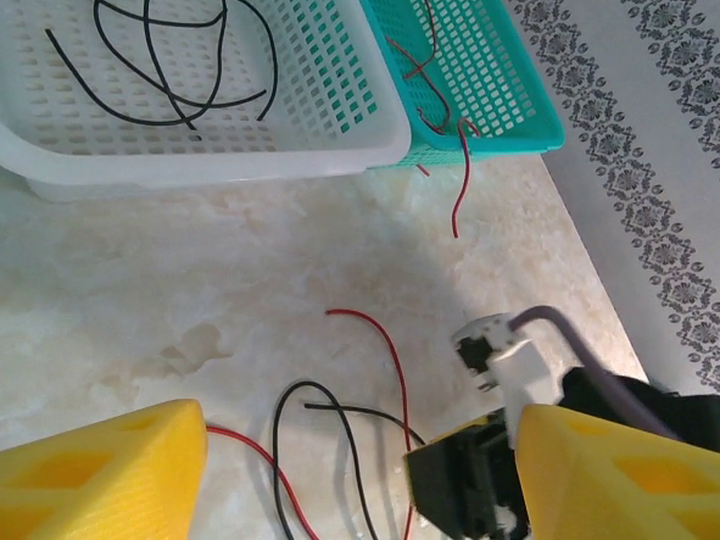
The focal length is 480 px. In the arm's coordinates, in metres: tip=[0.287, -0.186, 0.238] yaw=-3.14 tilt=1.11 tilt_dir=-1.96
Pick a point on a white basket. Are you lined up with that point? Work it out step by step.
White basket: pixel (336, 120)
Where the gripper would land if lowered straight down: (99, 486)
Error right in the image ≈ 0.092 m
Error up in the image ≈ 0.262 m
Image right, in the arm's axes = (cos(yaw), sin(yaw)) = (cos(-3.14), sin(-3.14)) = (-1.000, -0.002)
Image up, in the arm's axes = (-sin(yaw), cos(yaw)) = (0.002, -1.000)
Move = error right * image right + error up * image up = 0.092 * (-1.000, -0.002) + 0.262 * (0.002, -1.000) = (-0.091, -0.262) m
Target = tip + move = (0.287, -0.186) + (-0.091, -0.262) = (0.196, -0.448) m
Length of the move = sqrt((-0.091)^2 + (-0.262)^2) = 0.277 m
Lined up (within 0.02 m)? 0.277 >= 0.02, so no
